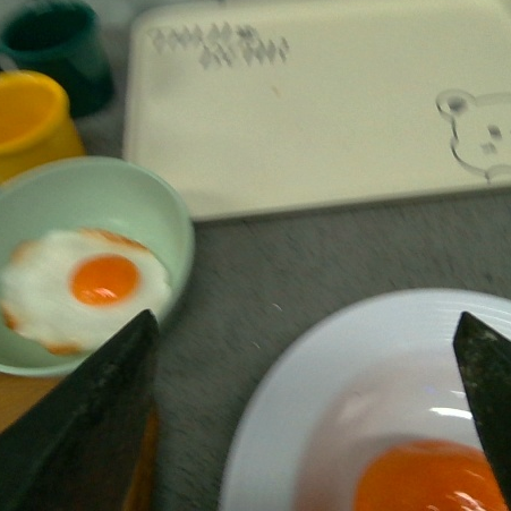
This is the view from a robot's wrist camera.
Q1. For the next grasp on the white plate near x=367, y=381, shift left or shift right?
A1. Right, that's it.

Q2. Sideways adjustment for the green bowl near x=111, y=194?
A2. For the green bowl near x=111, y=194: 10.4 cm to the left.

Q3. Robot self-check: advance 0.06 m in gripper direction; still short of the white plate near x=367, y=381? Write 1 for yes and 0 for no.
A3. 1

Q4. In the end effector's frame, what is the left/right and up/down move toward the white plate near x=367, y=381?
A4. To line the gripper up with the white plate near x=367, y=381 in its own frame, it should move 4.7 cm to the right and 11.2 cm down.

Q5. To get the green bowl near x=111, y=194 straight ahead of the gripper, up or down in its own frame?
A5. To aim directly at the green bowl near x=111, y=194, the end effector must shift, in its own frame, down.

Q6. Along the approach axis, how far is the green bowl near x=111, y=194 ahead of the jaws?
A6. 18.9 cm forward.

